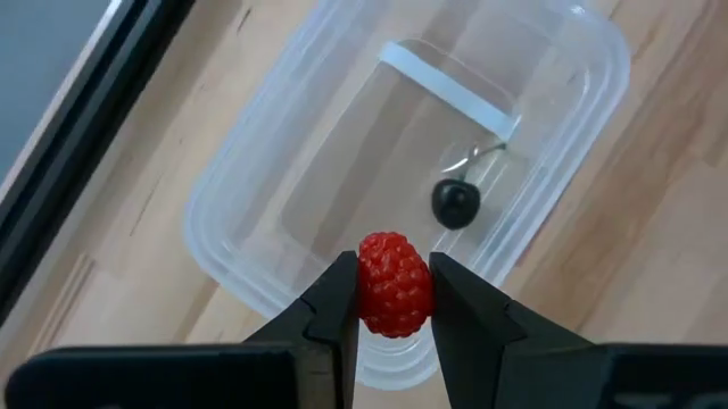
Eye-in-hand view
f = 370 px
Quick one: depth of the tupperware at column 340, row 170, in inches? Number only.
7.9
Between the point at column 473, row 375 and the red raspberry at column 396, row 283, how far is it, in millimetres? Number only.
28
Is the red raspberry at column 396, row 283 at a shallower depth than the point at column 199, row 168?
yep
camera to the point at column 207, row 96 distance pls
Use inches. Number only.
8.1
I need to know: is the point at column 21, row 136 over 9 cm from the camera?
yep
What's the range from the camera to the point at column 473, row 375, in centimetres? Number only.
7.2
